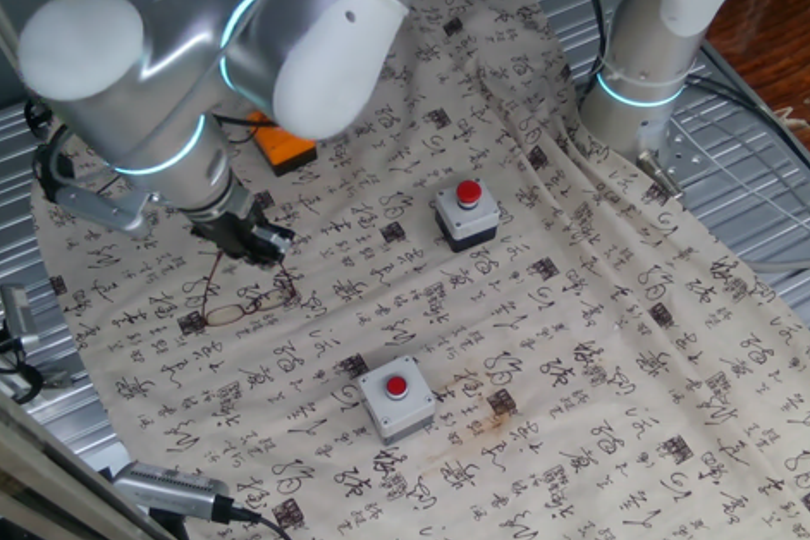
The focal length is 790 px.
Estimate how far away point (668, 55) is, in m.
0.998
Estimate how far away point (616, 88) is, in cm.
107.2
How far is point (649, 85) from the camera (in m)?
1.044
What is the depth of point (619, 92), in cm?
107.2
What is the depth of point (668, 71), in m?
1.024
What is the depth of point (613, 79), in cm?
106.6
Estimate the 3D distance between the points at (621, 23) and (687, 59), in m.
0.099
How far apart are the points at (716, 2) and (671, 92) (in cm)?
14.9
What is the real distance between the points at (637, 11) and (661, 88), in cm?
12.4
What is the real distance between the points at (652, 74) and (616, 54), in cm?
5.4
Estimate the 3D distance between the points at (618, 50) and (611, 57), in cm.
2.0
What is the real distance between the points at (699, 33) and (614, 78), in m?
0.121
